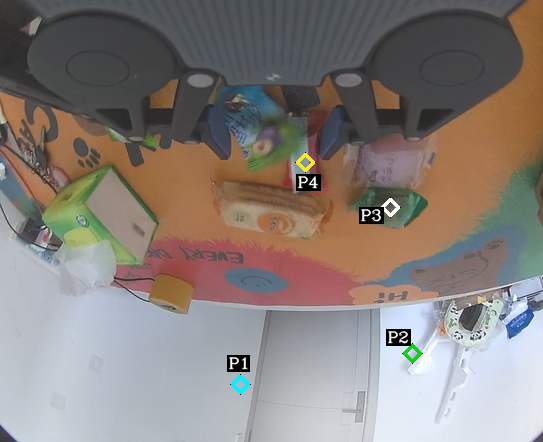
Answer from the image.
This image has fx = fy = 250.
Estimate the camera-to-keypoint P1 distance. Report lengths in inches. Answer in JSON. {"estimate_in": 52.6}
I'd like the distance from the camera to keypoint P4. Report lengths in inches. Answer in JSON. {"estimate_in": 6.0}
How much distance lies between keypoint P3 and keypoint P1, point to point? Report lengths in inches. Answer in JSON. {"estimate_in": 64.0}
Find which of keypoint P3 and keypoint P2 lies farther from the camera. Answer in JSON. {"estimate": "keypoint P2"}
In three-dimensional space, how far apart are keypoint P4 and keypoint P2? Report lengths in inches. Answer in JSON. {"estimate_in": 68.9}
